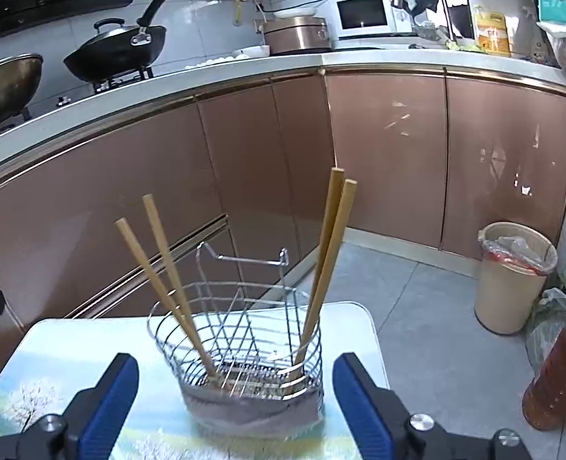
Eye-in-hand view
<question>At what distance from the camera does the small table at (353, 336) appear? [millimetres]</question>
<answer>394</answer>
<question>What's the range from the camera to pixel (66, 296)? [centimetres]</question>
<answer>53.0</answer>
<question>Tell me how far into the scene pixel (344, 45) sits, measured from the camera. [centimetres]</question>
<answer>149.2</answer>
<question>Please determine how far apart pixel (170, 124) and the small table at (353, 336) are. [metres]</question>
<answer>0.563</answer>
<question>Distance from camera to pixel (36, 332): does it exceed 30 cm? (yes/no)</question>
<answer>Yes</answer>
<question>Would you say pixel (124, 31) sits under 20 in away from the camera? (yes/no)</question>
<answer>No</answer>
